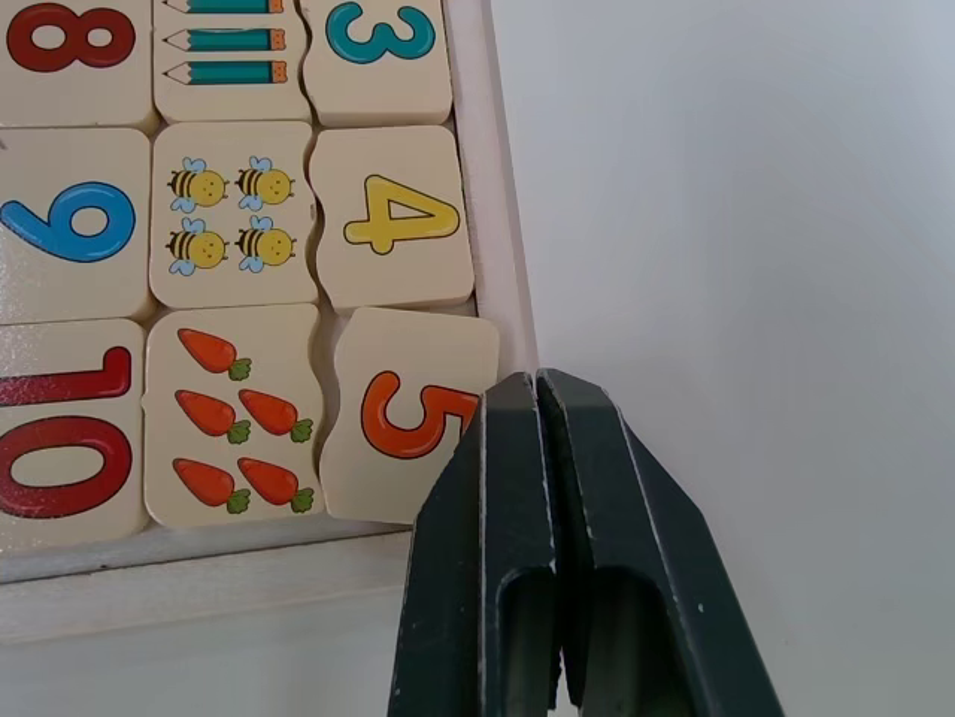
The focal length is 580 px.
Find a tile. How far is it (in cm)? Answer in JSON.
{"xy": [233, 404], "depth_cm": 9.4}
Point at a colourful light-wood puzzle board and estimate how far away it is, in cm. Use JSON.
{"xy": [214, 227], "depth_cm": 10.0}
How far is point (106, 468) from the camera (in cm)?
9.0
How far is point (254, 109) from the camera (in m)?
0.11
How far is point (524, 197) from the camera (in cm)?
11.2
